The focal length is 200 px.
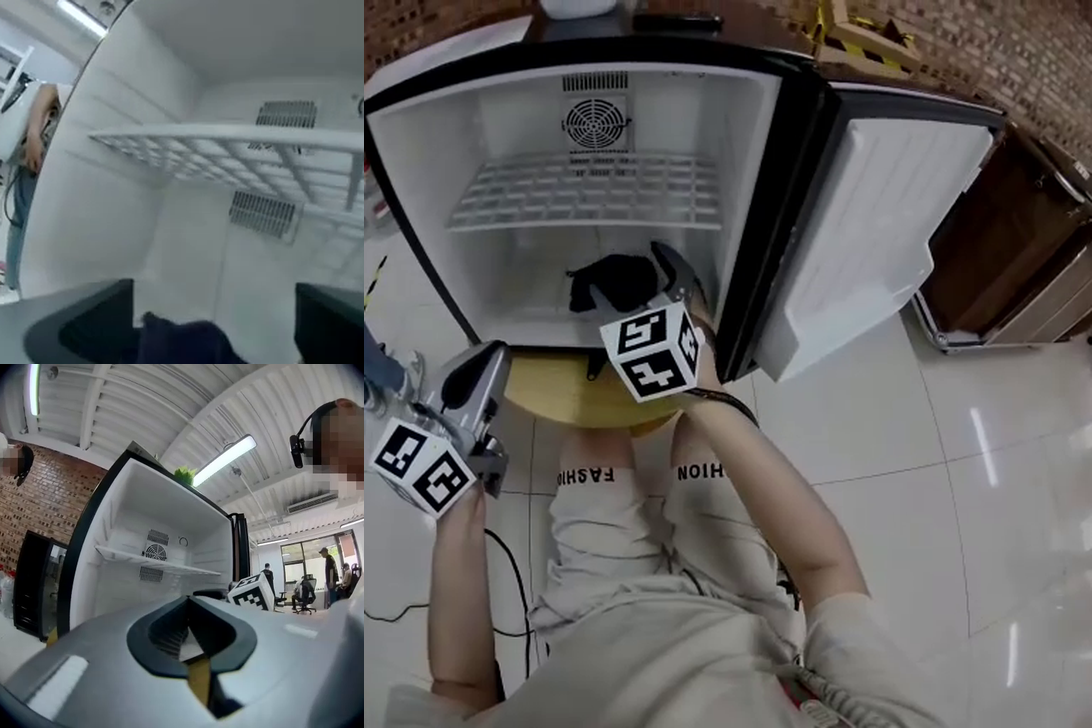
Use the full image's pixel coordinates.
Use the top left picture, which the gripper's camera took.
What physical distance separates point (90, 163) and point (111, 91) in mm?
100

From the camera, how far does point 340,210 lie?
17.2cm

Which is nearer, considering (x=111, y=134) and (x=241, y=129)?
(x=241, y=129)

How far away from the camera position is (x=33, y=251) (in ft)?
0.736

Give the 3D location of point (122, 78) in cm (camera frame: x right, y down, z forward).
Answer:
(-8.4, -14.3, 26.2)

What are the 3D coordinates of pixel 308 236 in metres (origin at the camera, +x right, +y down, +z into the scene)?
(0.137, 0.059, 0.190)

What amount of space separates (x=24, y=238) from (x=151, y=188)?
0.639ft

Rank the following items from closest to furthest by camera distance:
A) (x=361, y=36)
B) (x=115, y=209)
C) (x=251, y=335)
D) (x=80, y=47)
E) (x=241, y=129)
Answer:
1. (x=241, y=129)
2. (x=361, y=36)
3. (x=251, y=335)
4. (x=115, y=209)
5. (x=80, y=47)

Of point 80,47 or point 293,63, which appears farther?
point 80,47

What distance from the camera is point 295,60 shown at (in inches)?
8.58

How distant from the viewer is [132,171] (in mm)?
302

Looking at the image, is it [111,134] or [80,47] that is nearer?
[111,134]

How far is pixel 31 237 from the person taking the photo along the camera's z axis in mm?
223

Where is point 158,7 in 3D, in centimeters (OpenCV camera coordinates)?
(-3.7, -22.8, 22.0)

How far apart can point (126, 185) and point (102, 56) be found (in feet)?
0.592

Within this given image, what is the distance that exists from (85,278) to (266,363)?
0.267 m

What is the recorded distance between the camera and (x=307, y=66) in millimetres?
215

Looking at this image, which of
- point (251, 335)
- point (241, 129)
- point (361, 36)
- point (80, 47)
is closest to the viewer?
point (241, 129)

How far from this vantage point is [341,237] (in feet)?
0.541

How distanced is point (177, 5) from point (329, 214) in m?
0.307

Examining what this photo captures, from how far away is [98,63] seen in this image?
9.36 inches

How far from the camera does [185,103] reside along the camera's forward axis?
1.118 ft

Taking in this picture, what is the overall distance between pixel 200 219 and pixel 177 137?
189 millimetres
